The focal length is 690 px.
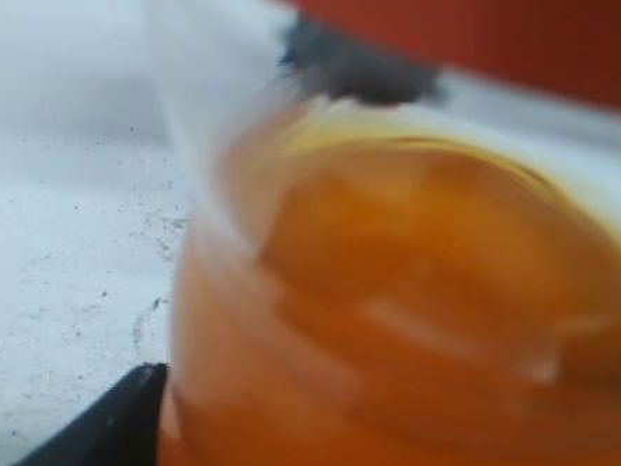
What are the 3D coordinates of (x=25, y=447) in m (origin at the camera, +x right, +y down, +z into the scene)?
(-0.060, 0.045, 0.148)

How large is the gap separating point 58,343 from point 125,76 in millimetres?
143

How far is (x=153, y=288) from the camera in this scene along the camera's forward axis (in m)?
0.190

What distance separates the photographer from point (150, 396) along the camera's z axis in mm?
109

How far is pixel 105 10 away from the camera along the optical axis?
1.075 feet

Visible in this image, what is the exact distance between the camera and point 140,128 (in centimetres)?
25.3

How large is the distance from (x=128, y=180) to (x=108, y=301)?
0.056 metres

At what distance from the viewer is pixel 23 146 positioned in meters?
0.233

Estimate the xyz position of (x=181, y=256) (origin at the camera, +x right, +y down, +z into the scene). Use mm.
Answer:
(-38, 7, 202)

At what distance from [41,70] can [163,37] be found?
0.058 meters

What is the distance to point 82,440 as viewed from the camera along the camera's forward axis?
9.2 cm

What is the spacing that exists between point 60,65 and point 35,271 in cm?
12.2

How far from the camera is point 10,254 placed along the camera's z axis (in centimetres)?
19.2

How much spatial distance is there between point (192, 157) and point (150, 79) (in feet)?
0.196

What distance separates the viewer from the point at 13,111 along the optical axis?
249 millimetres

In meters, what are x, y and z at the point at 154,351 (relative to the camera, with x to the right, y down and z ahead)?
(-0.039, 0.029, 0.173)

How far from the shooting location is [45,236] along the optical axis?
0.200m
